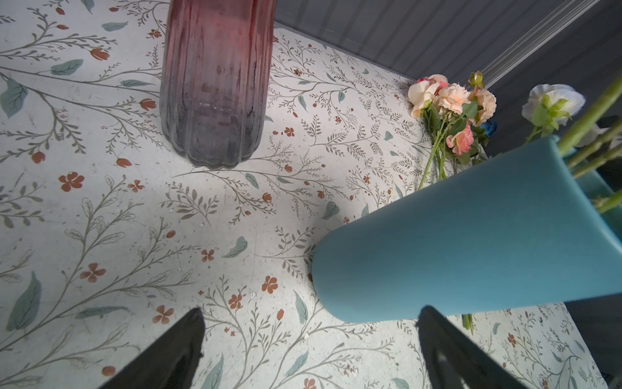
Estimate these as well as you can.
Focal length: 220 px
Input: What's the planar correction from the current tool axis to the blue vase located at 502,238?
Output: right 8.9 centimetres, then up 2.5 centimetres
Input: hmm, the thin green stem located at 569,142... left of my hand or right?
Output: right
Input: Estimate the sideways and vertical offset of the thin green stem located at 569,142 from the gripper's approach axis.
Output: right 11.9 centimetres, then up 6.3 centimetres
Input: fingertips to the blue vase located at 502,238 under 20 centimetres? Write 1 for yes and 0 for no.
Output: 1
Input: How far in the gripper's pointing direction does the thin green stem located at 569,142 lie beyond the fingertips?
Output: 3.7 centimetres
